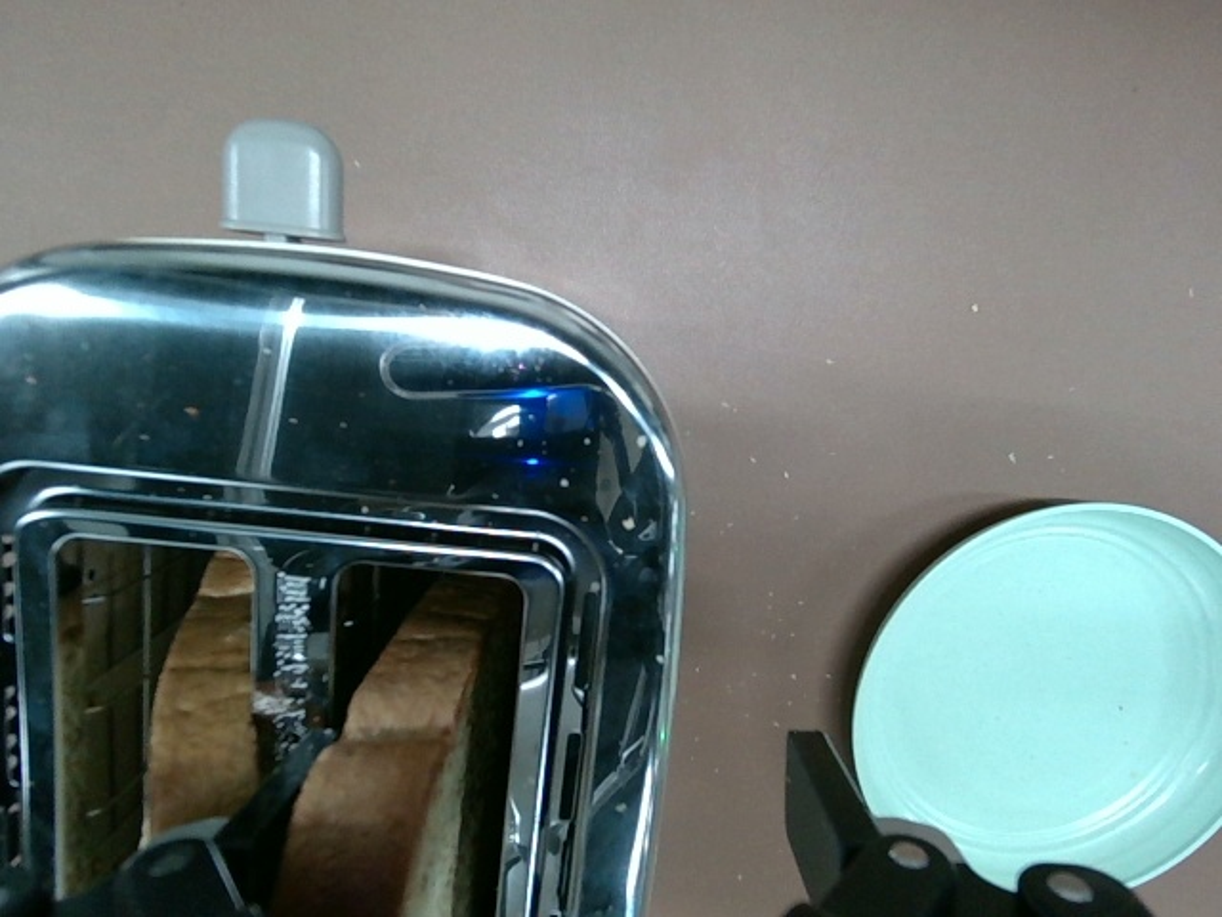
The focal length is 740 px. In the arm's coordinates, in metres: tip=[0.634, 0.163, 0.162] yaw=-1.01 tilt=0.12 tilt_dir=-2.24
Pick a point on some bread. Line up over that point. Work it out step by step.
Bread: at (401, 803)
Going straight down, the gripper lands at: (570, 746)
Gap right in the picture ≈ -0.027 m
Gap up in the picture ≈ 0.016 m (measured parallel to the ground, though from here the point appears below the landing spot)
Picture right, in the arm's axes = (cos(yaw), sin(yaw)) = (cos(-1.01), sin(-1.01)) = (0.532, -0.847)
Picture up, in the arm's axes = (-sin(yaw), cos(yaw)) = (0.847, 0.532)
Move = gap right * picture right + gap up * picture up = -0.027 * (0.532, -0.847) + 0.016 * (0.847, 0.532) = (-0.001, 0.031) m
New position = tip + move = (0.634, 0.163) + (-0.001, 0.031) = (0.633, 0.194) m
Length of the move = sqrt((-0.001)^2 + 0.031^2) = 0.031 m
Lined up before the move (within 0.02 m)? 0.031 >= 0.02, so no
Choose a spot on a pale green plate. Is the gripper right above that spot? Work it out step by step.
Pale green plate: at (1037, 715)
Going straight down, the gripper lands at: (570, 746)
Gap right in the picture ≈ 0.219 m
Gap up in the picture ≈ -0.099 m (measured parallel to the ground, though from here the point appears above the landing spot)
Picture right, in the arm's axes = (cos(yaw), sin(yaw)) = (cos(-1.01), sin(-1.01)) = (0.532, -0.847)
Picture up, in the arm's axes = (-sin(yaw), cos(yaw)) = (0.847, 0.532)
Move = gap right * picture right + gap up * picture up = 0.219 * (0.532, -0.847) + (-0.099) * (0.847, 0.532) = (0.033, -0.238) m
New position = tip + move = (0.634, 0.163) + (0.033, -0.238) = (0.667, -0.075) m
Length of the move = sqrt(0.033^2 + (-0.238)^2) = 0.240 m
Lined up (within 0.02 m)? 0.240 >= 0.02, so no
